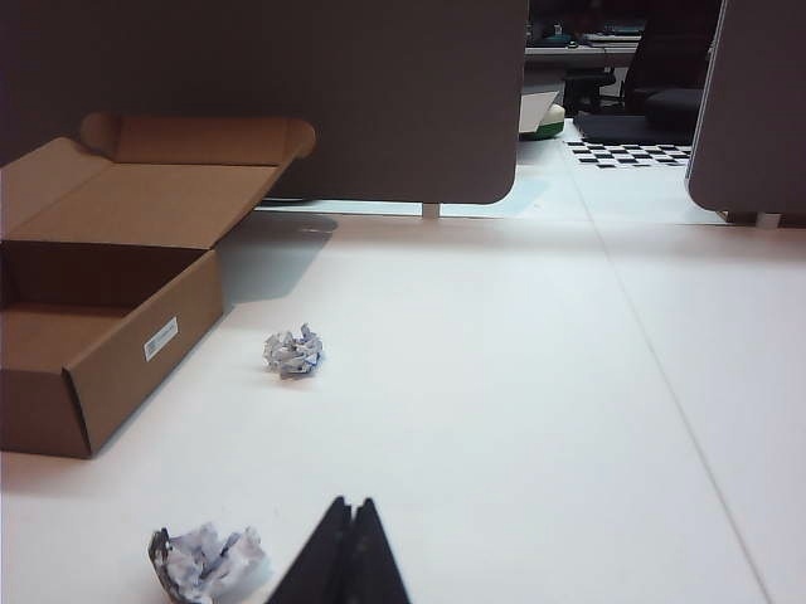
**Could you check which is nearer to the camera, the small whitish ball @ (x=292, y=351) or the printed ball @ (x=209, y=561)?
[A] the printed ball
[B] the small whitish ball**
[A] the printed ball

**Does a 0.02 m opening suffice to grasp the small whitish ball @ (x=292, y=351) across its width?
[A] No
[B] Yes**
[A] No

